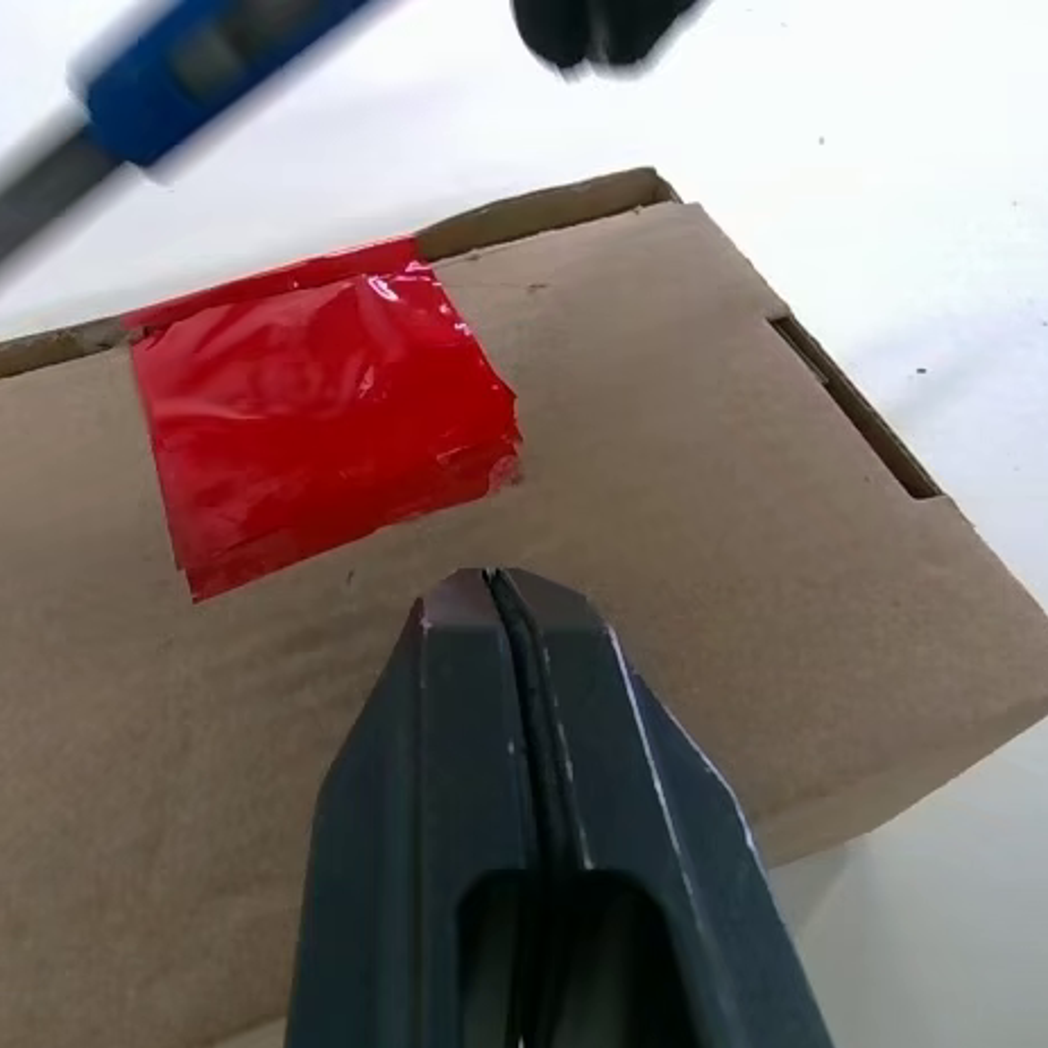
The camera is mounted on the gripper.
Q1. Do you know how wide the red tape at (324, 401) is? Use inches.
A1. 1.9 inches.

